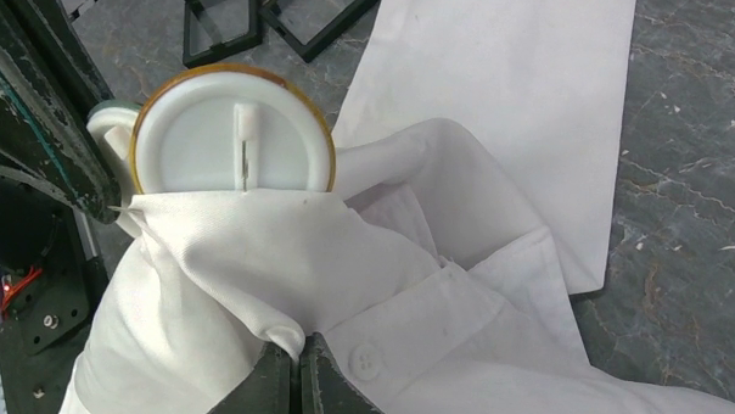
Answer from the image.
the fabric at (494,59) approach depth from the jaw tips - 23cm
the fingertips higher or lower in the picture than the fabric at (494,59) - lower
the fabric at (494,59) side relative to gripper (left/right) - right
